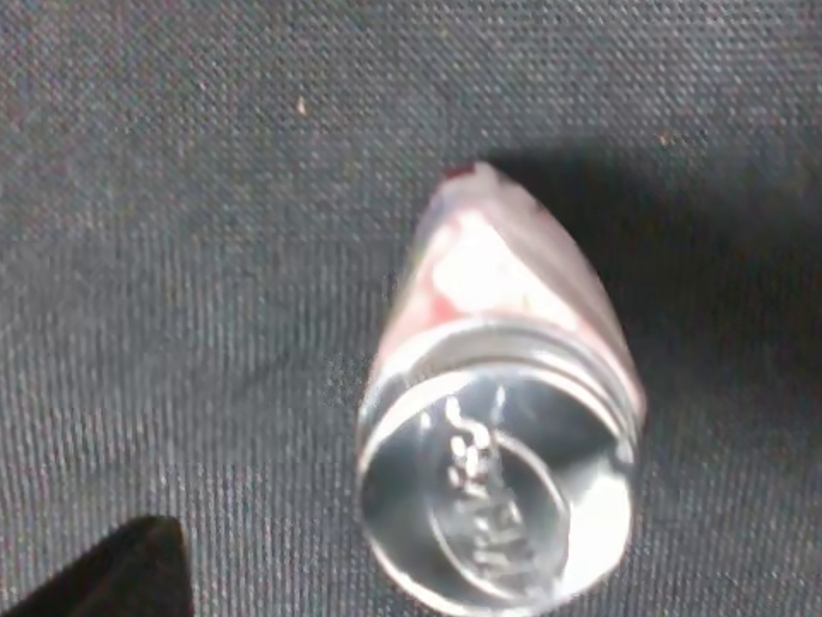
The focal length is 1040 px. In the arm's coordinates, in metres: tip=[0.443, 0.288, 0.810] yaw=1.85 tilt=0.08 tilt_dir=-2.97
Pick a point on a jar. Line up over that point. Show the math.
Jar: pixel (499, 431)
Going straight down, the gripper lands at: (525, 585)
Error right in the picture ≈ -0.003 m
Error up in the picture ≈ 0.021 m
Picture right, in the arm's axes = (cos(yaw), sin(yaw)) = (cos(1.85), sin(1.85)) = (-0.276, 0.961)
Picture up, in the arm's axes = (-sin(yaw), cos(yaw)) = (-0.961, -0.276)
Move = error right * picture right + error up * picture up = -0.003 * (-0.276, 0.961) + 0.021 * (-0.961, -0.276) = (-0.019, -0.009) m
New position = tip + move = (0.443, 0.288) + (-0.019, -0.009) = (0.424, 0.279) m
Length of the move = sqrt((-0.019)^2 + (-0.009)^2) = 0.021 m
Lined up to begin with (within 0.02 m)? 0.021 >= 0.02, so no
